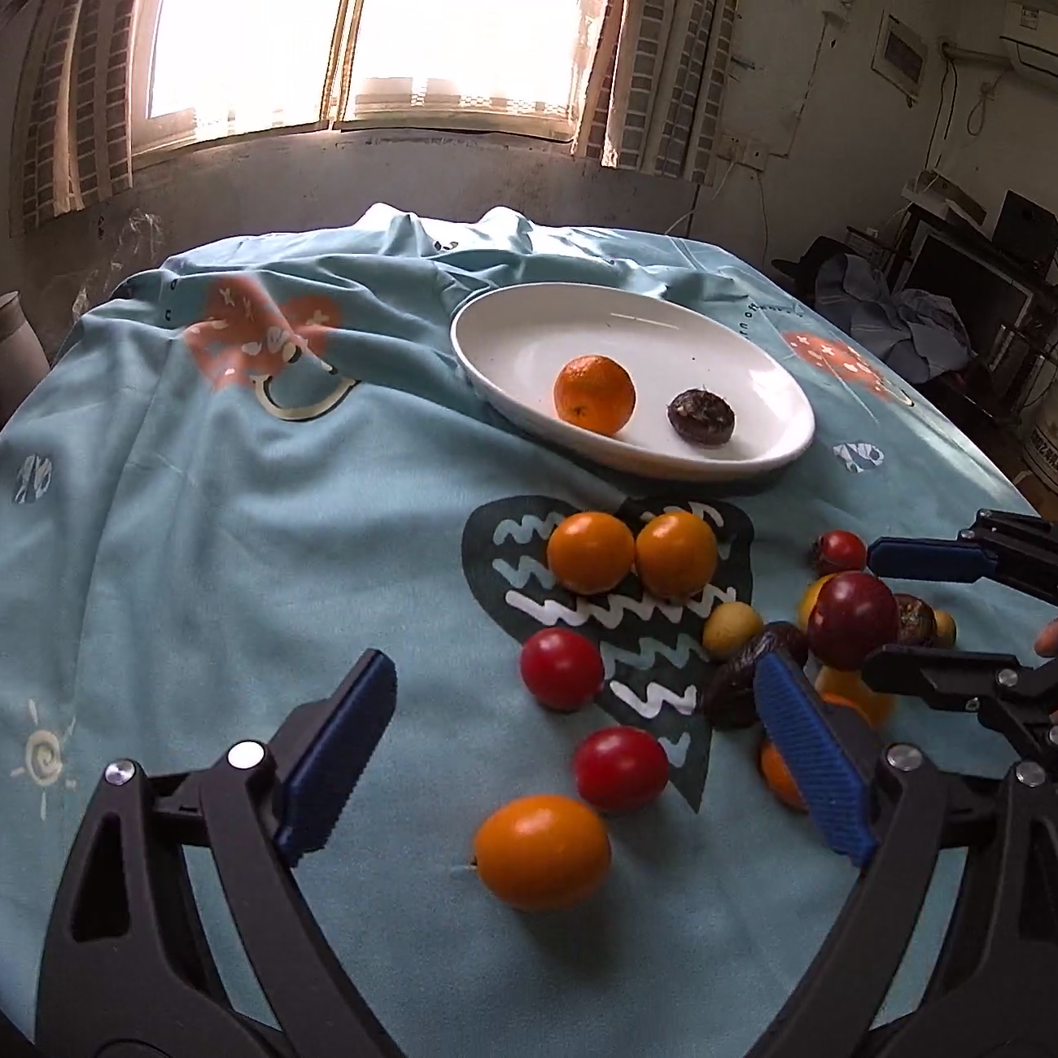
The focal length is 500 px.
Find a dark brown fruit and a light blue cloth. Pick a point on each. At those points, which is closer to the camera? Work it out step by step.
Dark brown fruit: at (702, 417), depth ≈ 29.1 cm
Light blue cloth: at (173, 563), depth ≈ 16.5 cm
Comparison: 16.5 < 29.1
Closer: light blue cloth
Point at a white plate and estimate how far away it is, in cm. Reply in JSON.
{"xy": [513, 339], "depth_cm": 35.1}
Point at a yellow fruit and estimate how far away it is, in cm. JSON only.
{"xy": [734, 622], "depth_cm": 19.3}
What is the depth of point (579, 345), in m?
0.37
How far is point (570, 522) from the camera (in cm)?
20.6
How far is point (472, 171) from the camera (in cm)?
90.0
